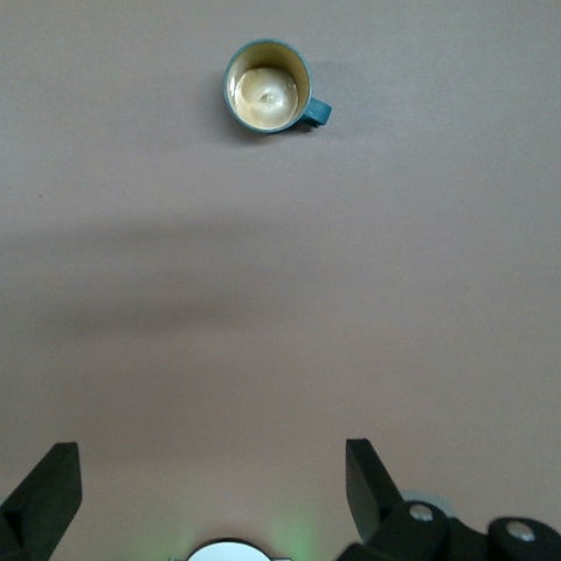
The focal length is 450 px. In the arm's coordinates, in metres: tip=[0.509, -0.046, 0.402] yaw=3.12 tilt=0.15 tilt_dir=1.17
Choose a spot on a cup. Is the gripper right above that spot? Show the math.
Cup: at (267, 78)
Where the gripper would land: (251, 247)
Offset right in the image ≈ 0.019 m
Offset up in the image ≈ 0.192 m
Image right, in the arm's axes = (cos(yaw), sin(yaw)) = (cos(3.12), sin(3.12)) = (-1.000, 0.022)
Image up, in the arm's axes = (-sin(yaw), cos(yaw)) = (-0.022, -1.000)
Move = offset right · image right + offset up · image up = 0.019 · (-1.000, 0.022) + 0.192 · (-0.022, -1.000) = (-0.023, -0.192) m
Goal = tip + move = (0.509, -0.046) + (-0.023, -0.192) = (0.486, -0.238) m
Length of the move = √((-0.023)² + (-0.192)²) = 0.193 m
Lined up (within 0.02 m)? 0.193 ≥ 0.02, so no
